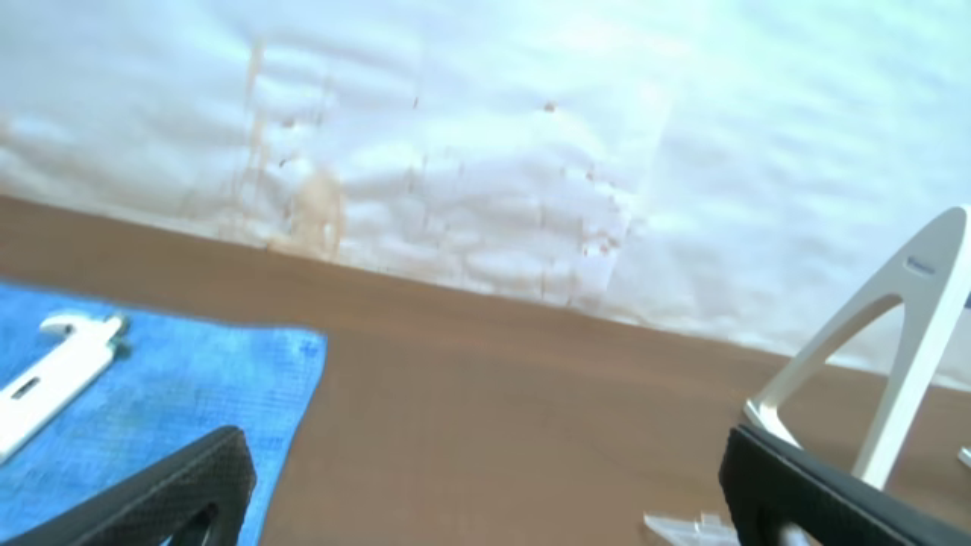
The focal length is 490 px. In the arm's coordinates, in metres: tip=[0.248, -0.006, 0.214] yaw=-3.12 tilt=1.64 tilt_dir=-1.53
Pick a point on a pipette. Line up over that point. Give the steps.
Pipette: at (44, 385)
Where the gripper would land: below the picture
Offset right in the picture ≈ -0.260 m
Offset up in the picture ≈ 0.181 m
Picture right, in the arm's axes = (cos(yaw), sin(yaw)) = (cos(-3.12), sin(-3.12)) = (-1.000, -0.022)
Picture up, in the arm's axes = (-sin(yaw), cos(yaw)) = (0.022, -1.000)
Move = offset right × picture right + offset up × picture up = -0.260 × (-1.000, -0.022) + 0.181 × (0.022, -1.000) = (0.264, -0.175) m
Target = tip + move = (0.248, -0.006) + (0.264, -0.175) = (0.512, -0.181) m
Length of the move = √(0.264² + (-0.175)²) = 0.317 m
Lined up to begin with (within 0.02 m)? 0.317 ≥ 0.02, so no
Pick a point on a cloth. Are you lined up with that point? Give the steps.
Cloth: at (181, 402)
Where the gripper would land: below the picture
Offset right in the picture ≈ -0.184 m
Offset up in the picture ≈ 0.210 m
Picture right, in the arm's axes = (cos(yaw), sin(yaw)) = (cos(-3.12), sin(-3.12)) = (-1.000, -0.022)
Picture up, in the arm's axes = (-sin(yaw), cos(yaw)) = (0.022, -1.000)
Move = offset right × picture right + offset up × picture up = -0.184 × (-1.000, -0.022) + 0.210 × (0.022, -1.000) = (0.189, -0.206) m
Target = tip + move = (0.248, -0.006) + (0.189, -0.206) = (0.437, -0.212) m
Length of the move = √(0.189² + (-0.206)²) = 0.280 m
Lined up (within 0.02 m)? 0.280 ≥ 0.02, so no
